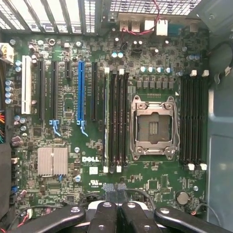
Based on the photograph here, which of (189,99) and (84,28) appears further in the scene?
(189,99)

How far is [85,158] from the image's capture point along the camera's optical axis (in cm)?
30.1

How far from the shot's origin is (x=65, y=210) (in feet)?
0.270

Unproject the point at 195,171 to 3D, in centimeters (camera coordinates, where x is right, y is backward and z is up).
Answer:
(13.2, -32.5, -9.2)

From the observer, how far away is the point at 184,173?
32.2cm

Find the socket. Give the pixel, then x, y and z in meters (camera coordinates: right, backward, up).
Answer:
(153,127), at (0.059, -0.312, -0.018)

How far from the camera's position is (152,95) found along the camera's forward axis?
315mm

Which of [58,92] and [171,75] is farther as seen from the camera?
[171,75]

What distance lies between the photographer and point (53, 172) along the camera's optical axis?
0.288 metres

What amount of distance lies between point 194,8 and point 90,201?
1.040ft

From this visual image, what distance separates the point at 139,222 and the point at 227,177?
25.6cm

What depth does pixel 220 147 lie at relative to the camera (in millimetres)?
298

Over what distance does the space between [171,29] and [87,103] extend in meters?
0.179

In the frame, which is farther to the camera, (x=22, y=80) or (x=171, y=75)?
(x=171, y=75)

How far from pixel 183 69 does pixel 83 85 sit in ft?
0.546

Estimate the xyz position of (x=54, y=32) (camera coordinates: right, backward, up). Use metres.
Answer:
(-0.095, -0.288, 0.129)

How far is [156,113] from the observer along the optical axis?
312 millimetres

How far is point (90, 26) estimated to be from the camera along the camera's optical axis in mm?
270
